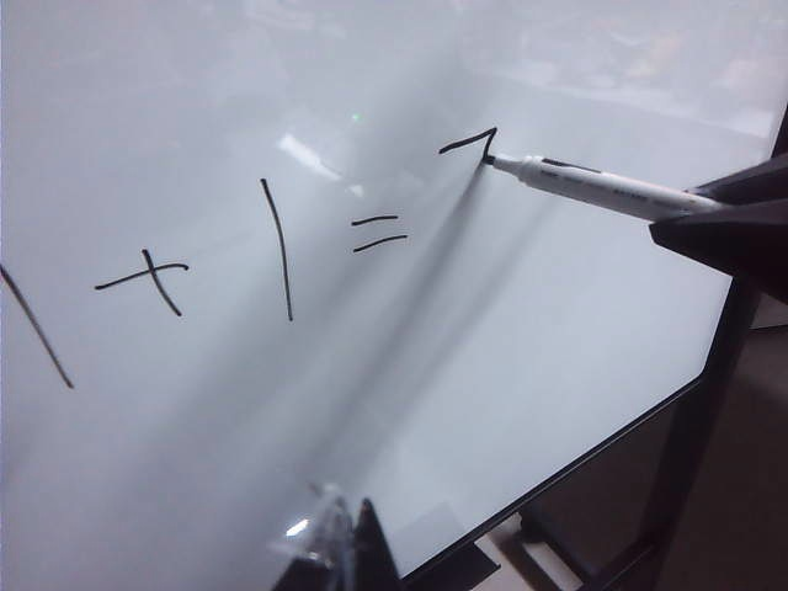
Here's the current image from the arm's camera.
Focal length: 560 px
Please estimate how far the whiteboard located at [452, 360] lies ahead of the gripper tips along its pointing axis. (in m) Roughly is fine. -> 0.22 meters.
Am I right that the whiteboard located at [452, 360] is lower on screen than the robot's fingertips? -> No.
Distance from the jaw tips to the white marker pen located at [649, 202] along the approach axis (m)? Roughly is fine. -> 0.17 meters.
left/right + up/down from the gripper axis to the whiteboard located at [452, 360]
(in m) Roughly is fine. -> Right 0.04 meters / down 0.12 meters.
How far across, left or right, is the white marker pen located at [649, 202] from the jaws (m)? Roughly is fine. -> Right 0.11 meters.
